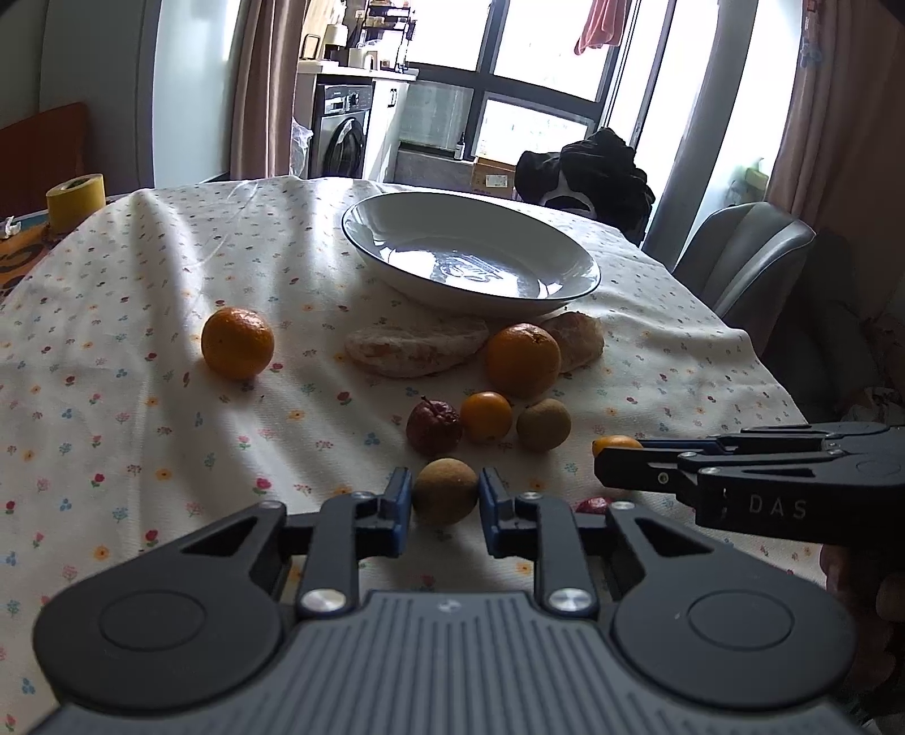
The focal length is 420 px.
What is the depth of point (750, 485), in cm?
10.0
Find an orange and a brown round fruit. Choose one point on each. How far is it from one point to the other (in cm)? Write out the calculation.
Orange: at (237, 340), depth ≈ 18.6 cm
Brown round fruit: at (544, 424), depth ≈ 19.8 cm
Gap in the image plane ≈ 15.4 cm
Depth gap = 19.8 - 18.6 = 1.2 cm
Distance = sqrt(gap in the image plane^2 + depth gap^2) = sqrt(15.4^2 + 1.2^2) = 15.4 cm
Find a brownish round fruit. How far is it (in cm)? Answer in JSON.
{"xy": [444, 491], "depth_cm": 14.2}
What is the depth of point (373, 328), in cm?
25.2
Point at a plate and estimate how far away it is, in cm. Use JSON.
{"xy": [457, 254], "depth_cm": 36.0}
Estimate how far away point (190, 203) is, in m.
0.391
